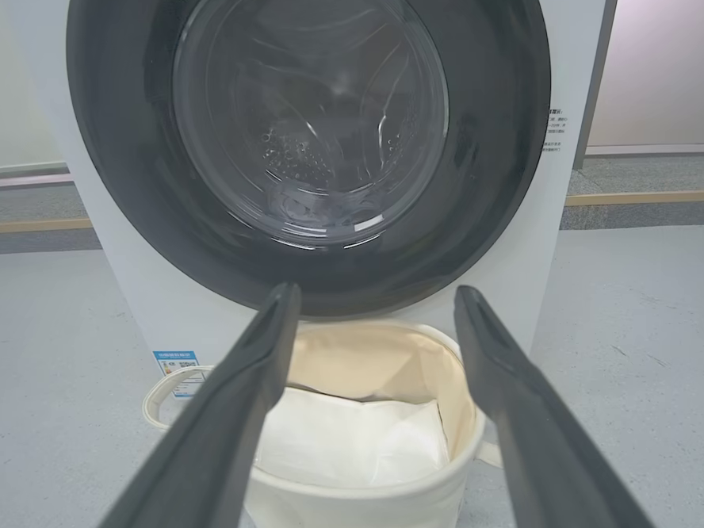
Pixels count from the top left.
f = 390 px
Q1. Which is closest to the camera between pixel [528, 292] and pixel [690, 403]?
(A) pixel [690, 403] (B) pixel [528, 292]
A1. B

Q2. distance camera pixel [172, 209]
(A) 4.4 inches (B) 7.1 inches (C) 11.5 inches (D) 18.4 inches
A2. D

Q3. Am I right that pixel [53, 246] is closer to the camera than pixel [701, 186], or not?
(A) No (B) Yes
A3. A

